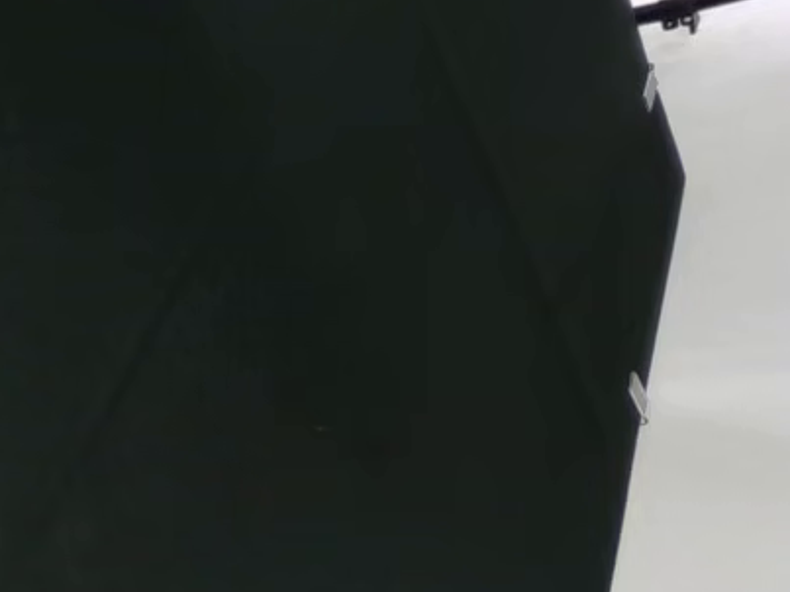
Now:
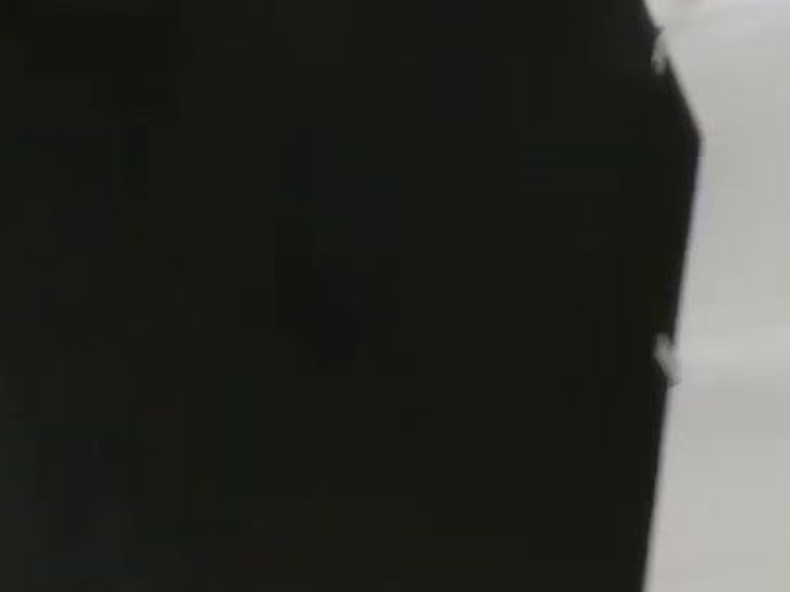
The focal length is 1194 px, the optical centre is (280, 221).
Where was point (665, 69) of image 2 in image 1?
[654, 106]
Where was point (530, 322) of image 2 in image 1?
[506, 351]
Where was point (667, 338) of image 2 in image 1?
[639, 377]
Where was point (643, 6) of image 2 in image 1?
[637, 39]
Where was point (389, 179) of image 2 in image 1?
[375, 195]
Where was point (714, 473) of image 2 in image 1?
[679, 516]
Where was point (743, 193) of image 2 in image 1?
[723, 235]
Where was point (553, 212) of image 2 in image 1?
[536, 241]
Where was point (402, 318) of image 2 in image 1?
[380, 338]
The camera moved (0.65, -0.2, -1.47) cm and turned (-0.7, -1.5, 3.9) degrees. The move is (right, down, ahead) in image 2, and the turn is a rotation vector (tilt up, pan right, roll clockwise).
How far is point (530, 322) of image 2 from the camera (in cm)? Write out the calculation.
In image 1: (506, 351)
Lens distortion: small
With the camera's turn undone = (506, 351) rotated by (0.7, 1.5, -3.9) degrees = (546, 320)
Parallax in x = 546 − 530 = 16 px
Pixels from centre = 546 − 280 = 266 px
Depth = (focal length × move right − pixels from centre × move ahead) / parallax = (1194 × 0.65 − 266 × (-1.47)) / 16 = (776.1 − (-391.02)) / 16 = 1167.12 / 16 = 72.9 cm
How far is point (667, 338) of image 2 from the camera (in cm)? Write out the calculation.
In image 1: (639, 377)
Lens distortion: small
With the camera's turn undone = (639, 377) rotated by (0.7, 1.5, -3.9) degrees = (682, 337)
Parallax in x = 682 − 667 = 15 px
Pixels from centre = 682 − 280 = 402 px
Depth = (focal length × move right − pixels from centre × move ahead) / parallax = (1194 × 0.65 − 402 × (-1.47)) / 15 = (776.1 − (-590.94)) / 15 = 1367.04 / 15 = 91.1 cm
